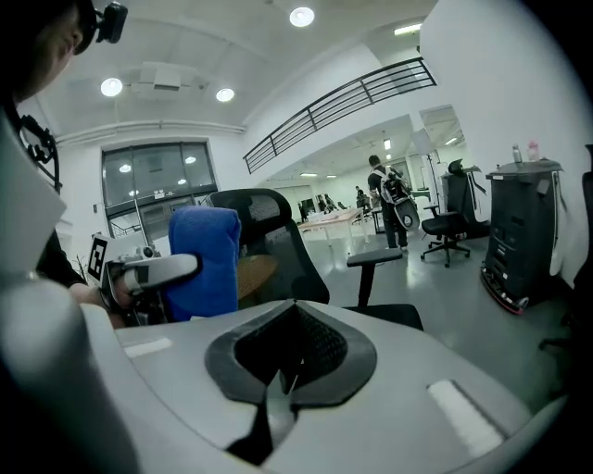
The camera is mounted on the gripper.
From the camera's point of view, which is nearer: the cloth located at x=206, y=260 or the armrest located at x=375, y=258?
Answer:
cloth
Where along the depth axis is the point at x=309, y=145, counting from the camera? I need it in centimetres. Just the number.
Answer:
332
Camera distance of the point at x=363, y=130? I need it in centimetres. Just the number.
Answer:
250
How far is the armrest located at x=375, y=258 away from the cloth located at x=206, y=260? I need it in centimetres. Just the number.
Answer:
61
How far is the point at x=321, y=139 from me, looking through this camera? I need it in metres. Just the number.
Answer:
3.10
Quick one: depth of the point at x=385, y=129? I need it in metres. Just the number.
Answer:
2.56
